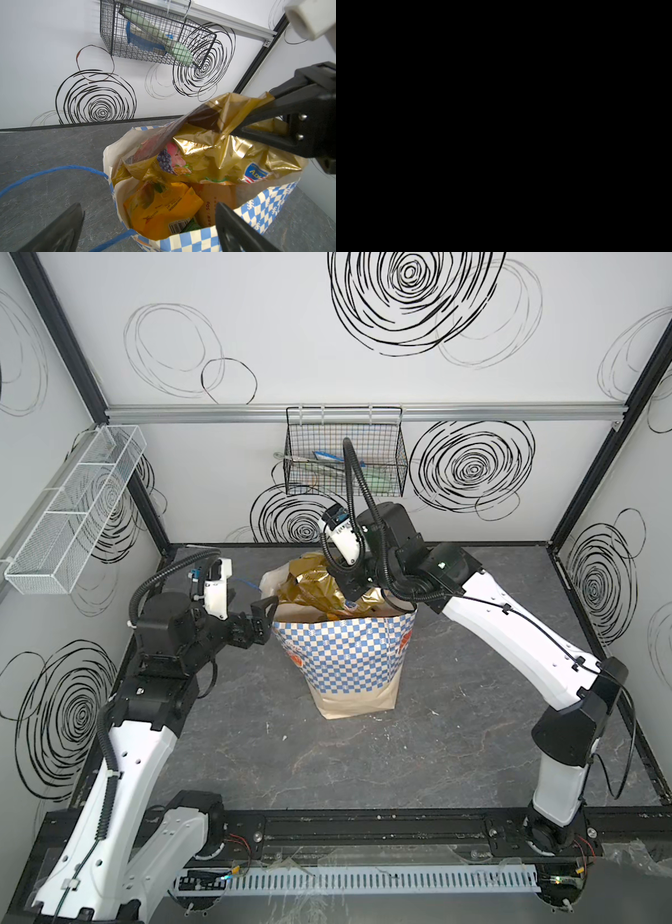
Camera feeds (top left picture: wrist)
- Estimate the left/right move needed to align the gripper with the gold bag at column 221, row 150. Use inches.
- Roughly 3.9 inches to the right for the gold bag at column 221, row 150.
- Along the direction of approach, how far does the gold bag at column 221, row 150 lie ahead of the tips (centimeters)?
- 9.4 centimeters ahead.
